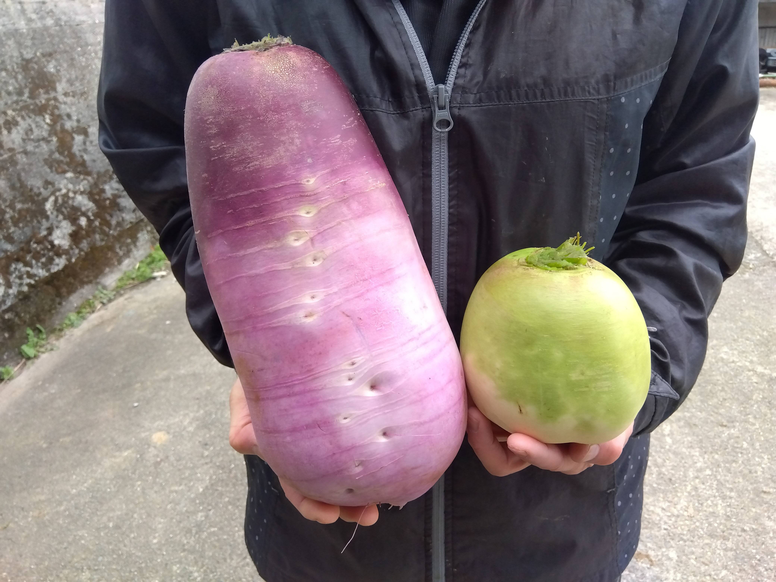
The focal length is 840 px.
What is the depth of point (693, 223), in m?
0.587
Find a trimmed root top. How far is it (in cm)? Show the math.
Pixel: (560, 256)
Opposite edges: (525, 261), (594, 248)
Span in pixels = √((594 - 525)² + (261 - 248)²) = 70 px
Physical span ≈ 4.3 cm
Distance = focal length × physical span / span in pixels = 840 × 4.3 / 70 = 51.6 cm
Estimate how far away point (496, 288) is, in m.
0.520
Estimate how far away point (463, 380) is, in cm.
53.3
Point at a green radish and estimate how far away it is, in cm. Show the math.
Pixel: (555, 346)
Opposite edges: (504, 258), (610, 439)
Span in pixels = √((610 - 504)² + (439 - 258)²) = 210 px
Physical span ≈ 12.7 cm
Distance = focal length × physical span / span in pixels = 840 × 12.7 / 210 = 50.8 cm
